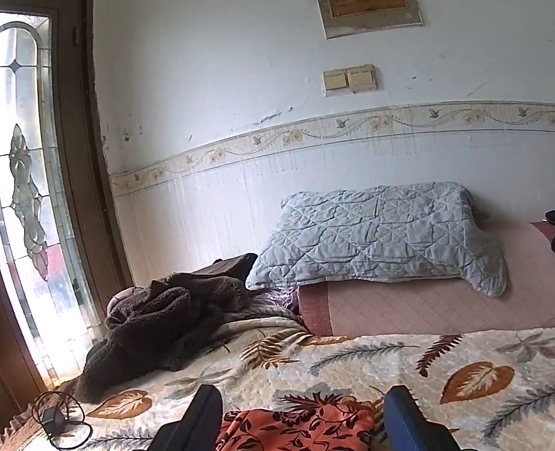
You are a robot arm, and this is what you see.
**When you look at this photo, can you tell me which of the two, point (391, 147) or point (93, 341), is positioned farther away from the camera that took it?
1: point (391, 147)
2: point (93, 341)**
2

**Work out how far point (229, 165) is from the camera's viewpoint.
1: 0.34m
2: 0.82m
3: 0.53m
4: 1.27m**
4

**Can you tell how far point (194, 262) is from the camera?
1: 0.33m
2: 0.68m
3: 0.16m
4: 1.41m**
4

